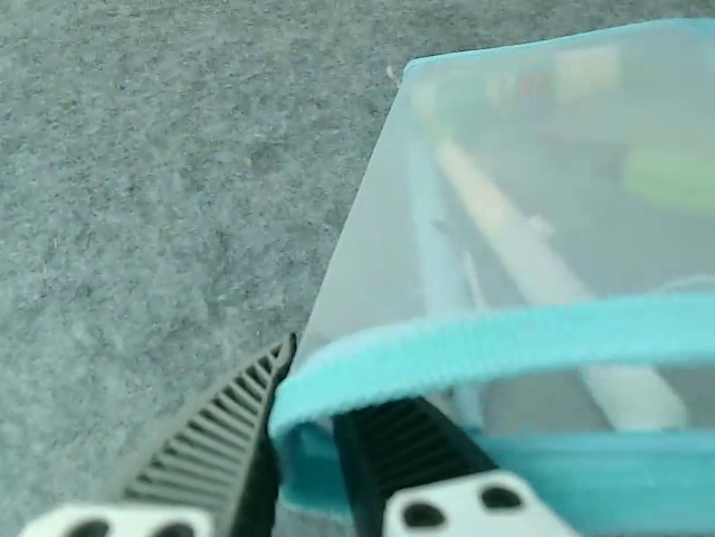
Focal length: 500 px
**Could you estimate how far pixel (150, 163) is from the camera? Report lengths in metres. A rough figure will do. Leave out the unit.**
0.23

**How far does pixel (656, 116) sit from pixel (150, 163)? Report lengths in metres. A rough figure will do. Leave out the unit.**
0.24

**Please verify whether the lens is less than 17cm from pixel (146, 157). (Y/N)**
N.

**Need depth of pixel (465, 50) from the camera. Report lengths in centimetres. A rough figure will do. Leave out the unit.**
26

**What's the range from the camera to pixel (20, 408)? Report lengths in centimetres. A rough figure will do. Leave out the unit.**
19

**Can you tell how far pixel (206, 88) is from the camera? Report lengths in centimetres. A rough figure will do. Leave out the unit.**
25

